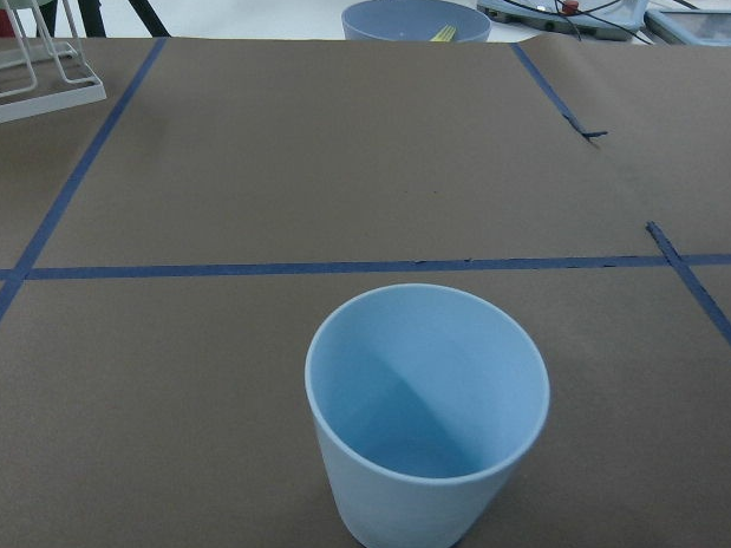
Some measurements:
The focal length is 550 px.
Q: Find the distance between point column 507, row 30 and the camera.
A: 0.987 m
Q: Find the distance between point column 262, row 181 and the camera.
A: 0.404 m
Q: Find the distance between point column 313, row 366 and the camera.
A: 0.178 m
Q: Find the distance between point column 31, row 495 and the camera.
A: 0.225 m
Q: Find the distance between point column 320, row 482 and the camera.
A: 0.232 m
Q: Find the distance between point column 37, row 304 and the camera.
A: 0.305 m
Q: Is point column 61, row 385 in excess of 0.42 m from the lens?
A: no
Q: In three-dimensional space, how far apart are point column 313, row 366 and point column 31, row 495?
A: 0.143 m
